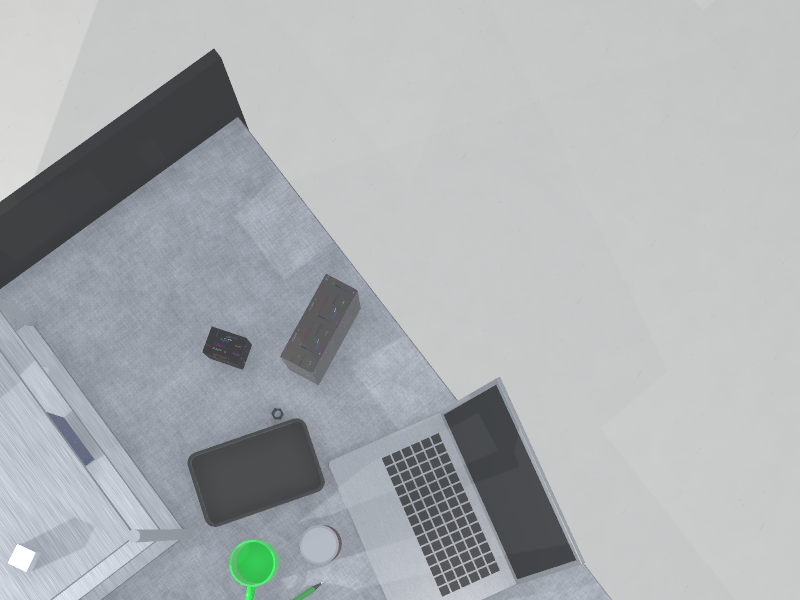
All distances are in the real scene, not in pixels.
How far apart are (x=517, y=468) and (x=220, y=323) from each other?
0.606 meters

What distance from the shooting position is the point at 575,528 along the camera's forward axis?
2956mm

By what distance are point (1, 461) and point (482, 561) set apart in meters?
0.867

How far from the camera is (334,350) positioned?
2358 millimetres

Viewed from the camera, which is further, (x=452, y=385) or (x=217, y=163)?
(x=452, y=385)

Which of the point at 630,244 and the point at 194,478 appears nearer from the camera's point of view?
the point at 194,478

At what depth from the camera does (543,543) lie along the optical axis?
87.73 inches

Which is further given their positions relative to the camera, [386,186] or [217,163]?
[386,186]

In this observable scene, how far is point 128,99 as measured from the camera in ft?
10.252

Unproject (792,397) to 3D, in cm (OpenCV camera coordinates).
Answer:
(88.7, 22.0, 300.5)

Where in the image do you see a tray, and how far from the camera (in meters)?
(255, 472), 2.370 meters

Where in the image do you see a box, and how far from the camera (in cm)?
(227, 348), 232.1 cm

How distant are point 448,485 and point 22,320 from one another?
0.805 m

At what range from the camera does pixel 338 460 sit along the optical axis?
2.364 meters

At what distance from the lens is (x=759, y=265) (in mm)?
3056

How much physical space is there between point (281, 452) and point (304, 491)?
8.1cm

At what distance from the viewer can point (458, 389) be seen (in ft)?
9.871

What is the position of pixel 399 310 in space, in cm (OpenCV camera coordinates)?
(-0.1, 2.4, 303.9)

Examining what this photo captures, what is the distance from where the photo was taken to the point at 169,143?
93.21 inches
